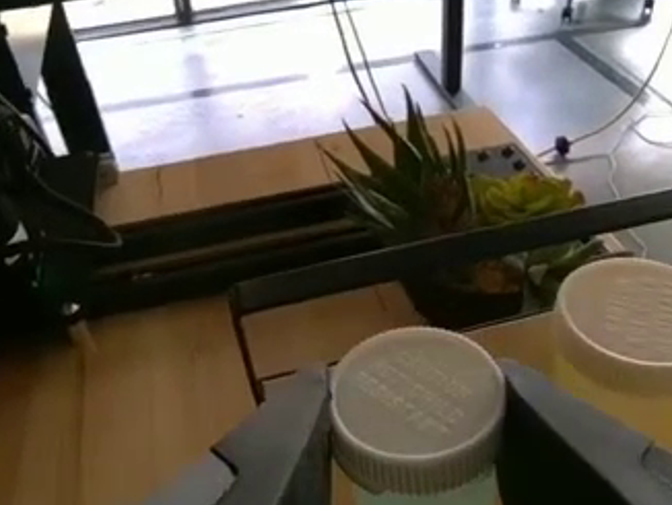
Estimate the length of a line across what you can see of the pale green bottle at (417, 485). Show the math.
Physical span ≈ 2.1 cm
Endpoints: (353, 485), (497, 485)
Span in pixels = 497 − 353 = 144 px
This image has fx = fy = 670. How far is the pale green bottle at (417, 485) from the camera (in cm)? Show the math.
Distance from the camera = focal length × physical span / span in pixels = 670 × 2.1 / 144 = 9.8 cm
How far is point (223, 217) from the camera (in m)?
0.473
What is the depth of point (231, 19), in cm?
326.6
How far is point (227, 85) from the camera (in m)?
2.684
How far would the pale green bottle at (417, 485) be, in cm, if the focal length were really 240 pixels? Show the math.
Distance from the camera = focal length × physical span / span in pixels = 240 × 2.1 / 144 = 3.5 cm
